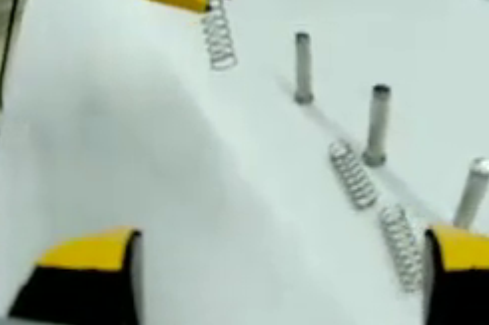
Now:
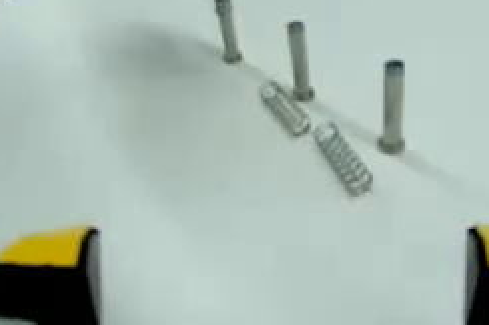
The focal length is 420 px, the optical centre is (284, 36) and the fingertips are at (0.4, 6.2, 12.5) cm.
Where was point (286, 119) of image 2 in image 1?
[350, 182]
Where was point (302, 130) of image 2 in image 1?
[366, 203]
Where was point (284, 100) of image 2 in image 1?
[351, 162]
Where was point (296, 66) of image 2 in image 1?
[372, 128]
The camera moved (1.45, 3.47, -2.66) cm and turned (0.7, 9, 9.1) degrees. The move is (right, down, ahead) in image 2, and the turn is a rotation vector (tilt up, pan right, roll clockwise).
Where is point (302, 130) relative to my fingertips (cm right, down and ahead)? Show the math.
Same point in image 1: (366, 203)
Lens distortion: too large to triangulate
Depth by eye: about 26.3 cm
Right of the camera = (x - centre x) * depth / focal length = (302 - 284) * 26.3 / 420 = 1.1 cm
Down from the camera = (y - centre y) * depth / focal length = (130 - 36) * 26.3 / 420 = 5.9 cm
Offset = (right, down, depth) - fingertips = (1.1, 5.9, 26.3) - (0.4, 6.2, 12.5) = (0.7, -0.3, 13.8) cm
Between the fingers? no
